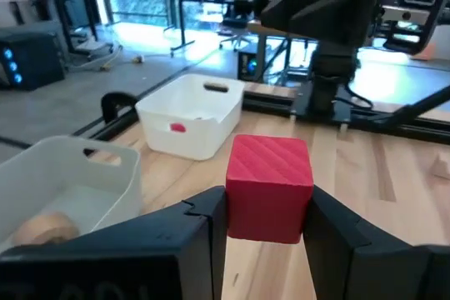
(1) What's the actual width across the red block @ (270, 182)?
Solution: around 2.9 cm
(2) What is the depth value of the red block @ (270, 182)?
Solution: around 9.1 cm
